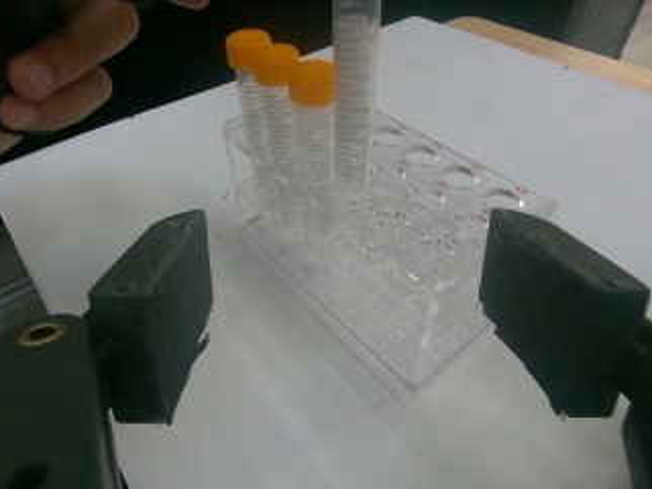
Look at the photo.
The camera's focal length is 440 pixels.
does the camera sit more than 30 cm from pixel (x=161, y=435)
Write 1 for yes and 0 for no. 0
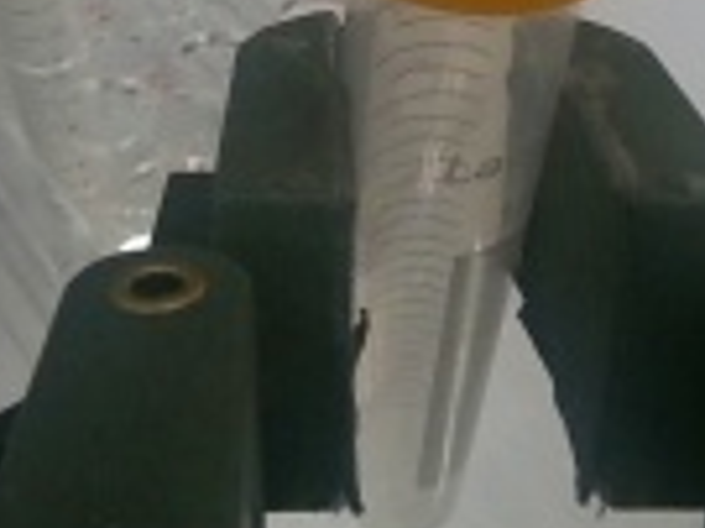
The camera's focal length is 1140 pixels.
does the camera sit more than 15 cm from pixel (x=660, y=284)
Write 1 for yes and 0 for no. 0
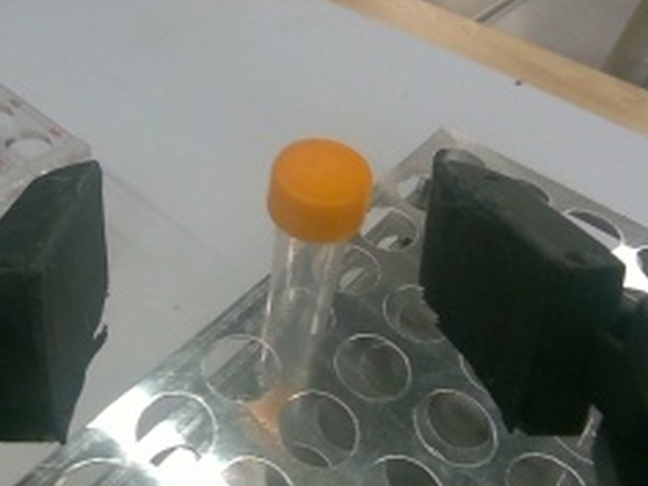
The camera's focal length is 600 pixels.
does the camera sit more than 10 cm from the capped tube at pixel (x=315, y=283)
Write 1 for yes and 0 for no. 1
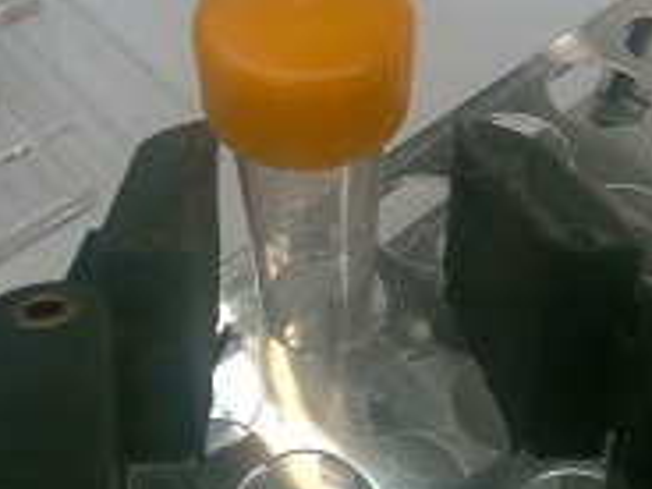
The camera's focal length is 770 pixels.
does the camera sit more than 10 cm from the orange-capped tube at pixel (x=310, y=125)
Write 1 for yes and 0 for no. 0
